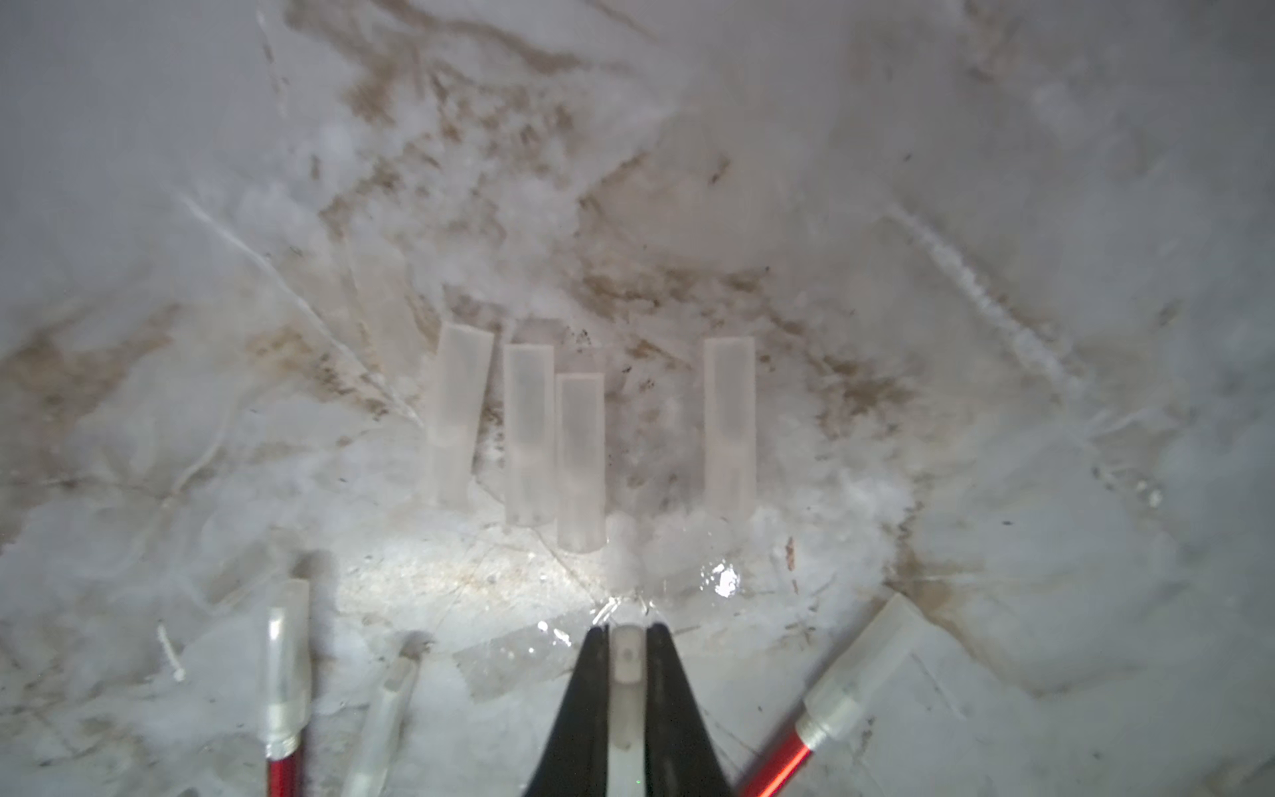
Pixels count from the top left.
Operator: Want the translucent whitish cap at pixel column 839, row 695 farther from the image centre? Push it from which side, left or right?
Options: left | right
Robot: left
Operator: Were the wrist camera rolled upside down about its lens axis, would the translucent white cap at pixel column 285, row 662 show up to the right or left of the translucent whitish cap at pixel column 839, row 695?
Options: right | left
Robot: right
